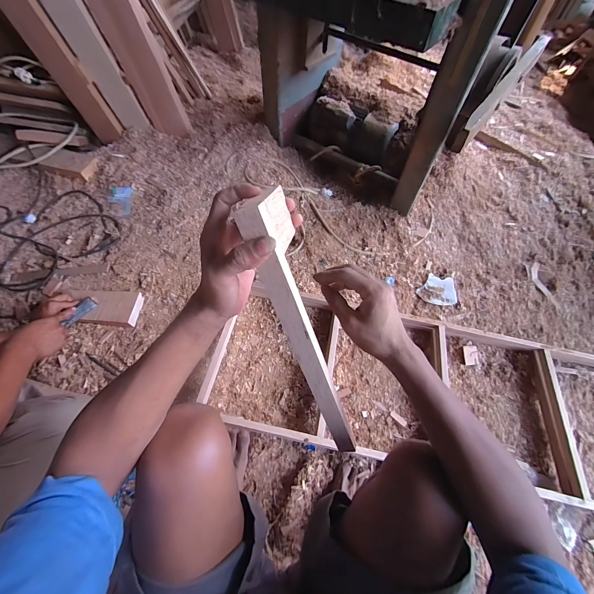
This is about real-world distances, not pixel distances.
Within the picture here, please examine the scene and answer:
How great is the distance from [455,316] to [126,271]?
1032 millimetres

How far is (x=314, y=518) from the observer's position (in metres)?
0.417

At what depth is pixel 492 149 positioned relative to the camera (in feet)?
4.021

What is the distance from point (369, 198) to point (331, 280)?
0.863 metres

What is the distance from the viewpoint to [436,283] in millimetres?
890

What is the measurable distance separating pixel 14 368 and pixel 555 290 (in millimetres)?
1445

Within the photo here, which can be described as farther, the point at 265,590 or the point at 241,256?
the point at 265,590

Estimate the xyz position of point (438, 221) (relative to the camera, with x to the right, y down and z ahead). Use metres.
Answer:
(0.513, -0.274, 1.010)

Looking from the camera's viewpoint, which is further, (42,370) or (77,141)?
(77,141)

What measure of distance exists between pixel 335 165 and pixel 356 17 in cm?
53.1

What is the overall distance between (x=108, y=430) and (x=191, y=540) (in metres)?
0.144

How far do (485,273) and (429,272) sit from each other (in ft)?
0.638

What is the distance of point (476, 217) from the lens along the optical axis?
1.036 m

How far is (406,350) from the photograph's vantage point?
1.015 feet

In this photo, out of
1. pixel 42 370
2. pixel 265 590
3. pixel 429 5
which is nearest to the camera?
pixel 265 590

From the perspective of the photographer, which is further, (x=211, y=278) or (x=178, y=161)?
(x=178, y=161)

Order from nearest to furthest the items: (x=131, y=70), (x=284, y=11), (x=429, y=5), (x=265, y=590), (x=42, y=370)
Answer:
(x=265, y=590)
(x=429, y=5)
(x=42, y=370)
(x=284, y=11)
(x=131, y=70)

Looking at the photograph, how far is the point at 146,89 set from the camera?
100.7 cm

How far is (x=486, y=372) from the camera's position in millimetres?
785

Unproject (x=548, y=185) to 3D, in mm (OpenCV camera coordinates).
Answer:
(1038, -461, 1148)

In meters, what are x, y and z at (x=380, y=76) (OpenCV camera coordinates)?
(0.443, -1.170, 1.475)

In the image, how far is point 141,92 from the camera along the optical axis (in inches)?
40.00

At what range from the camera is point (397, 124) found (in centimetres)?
103.4
